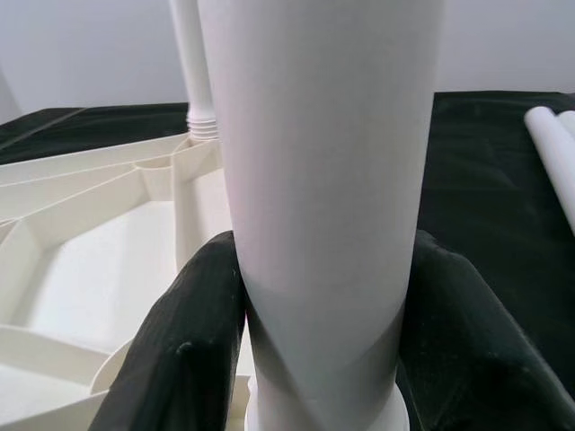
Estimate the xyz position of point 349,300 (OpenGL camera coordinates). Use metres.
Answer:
(0.011, -0.015, -0.062)

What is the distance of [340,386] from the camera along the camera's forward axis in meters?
0.071

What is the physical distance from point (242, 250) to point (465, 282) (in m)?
0.041

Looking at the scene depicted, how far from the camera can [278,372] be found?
75 millimetres

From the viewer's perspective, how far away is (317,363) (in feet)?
0.225

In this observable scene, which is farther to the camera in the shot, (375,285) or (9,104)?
(9,104)

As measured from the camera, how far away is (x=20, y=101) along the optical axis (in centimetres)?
81.1

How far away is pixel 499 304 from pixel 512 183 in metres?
0.398

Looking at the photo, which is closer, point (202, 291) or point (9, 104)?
point (202, 291)

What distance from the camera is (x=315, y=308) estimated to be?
63 millimetres

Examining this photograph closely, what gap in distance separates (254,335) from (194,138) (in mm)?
289

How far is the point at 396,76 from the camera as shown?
5.2 cm

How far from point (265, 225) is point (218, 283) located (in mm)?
16

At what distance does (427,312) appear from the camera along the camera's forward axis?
0.221 ft

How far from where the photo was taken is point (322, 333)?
0.065 meters

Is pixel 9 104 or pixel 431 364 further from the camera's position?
pixel 9 104

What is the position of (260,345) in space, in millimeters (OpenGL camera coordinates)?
(-6, -28, -76)

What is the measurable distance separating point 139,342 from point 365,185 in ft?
0.148

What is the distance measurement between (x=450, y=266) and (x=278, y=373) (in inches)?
1.59

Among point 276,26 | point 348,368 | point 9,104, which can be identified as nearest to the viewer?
point 276,26

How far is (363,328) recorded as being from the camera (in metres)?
0.066

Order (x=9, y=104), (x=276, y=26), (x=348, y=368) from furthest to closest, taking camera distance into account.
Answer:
(x=9, y=104) → (x=348, y=368) → (x=276, y=26)

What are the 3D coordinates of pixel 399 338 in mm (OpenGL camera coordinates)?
(23, -27, -76)
